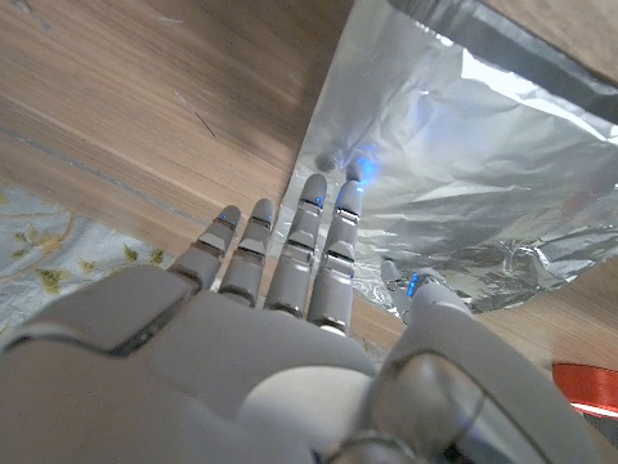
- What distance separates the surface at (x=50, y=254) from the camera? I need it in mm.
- It's 526 mm away.
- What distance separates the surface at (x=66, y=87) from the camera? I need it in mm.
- It's 224 mm away.
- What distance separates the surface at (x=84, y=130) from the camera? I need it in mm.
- It's 273 mm away.
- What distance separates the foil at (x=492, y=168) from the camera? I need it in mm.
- It's 151 mm away.
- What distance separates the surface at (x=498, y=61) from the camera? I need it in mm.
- It's 118 mm away.
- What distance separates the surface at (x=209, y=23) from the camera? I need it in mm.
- It's 144 mm away.
